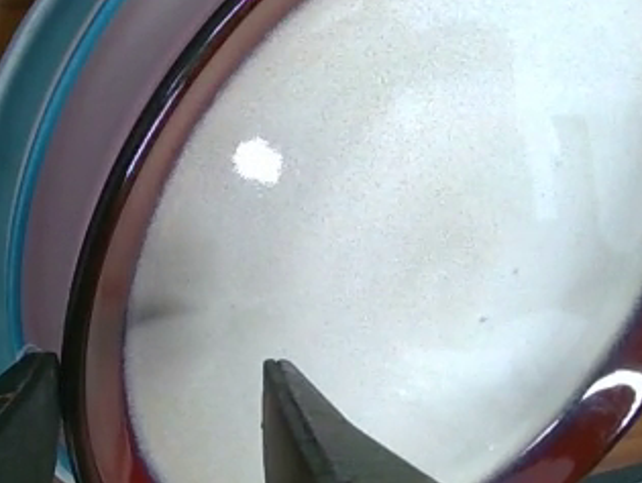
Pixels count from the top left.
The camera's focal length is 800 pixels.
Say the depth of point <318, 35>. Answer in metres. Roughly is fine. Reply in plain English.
Point <318, 35> sits about 0.15 m away.

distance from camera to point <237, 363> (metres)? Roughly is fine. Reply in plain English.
Close to 0.18 m.

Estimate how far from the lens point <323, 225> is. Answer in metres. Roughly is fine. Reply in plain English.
Approximately 0.17 m.

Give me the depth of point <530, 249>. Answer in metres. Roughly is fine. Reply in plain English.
Depth: 0.22 m.

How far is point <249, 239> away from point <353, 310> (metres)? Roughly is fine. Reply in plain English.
They're about 0.04 m apart.

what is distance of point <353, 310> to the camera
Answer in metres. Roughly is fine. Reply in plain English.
Around 0.19 m.

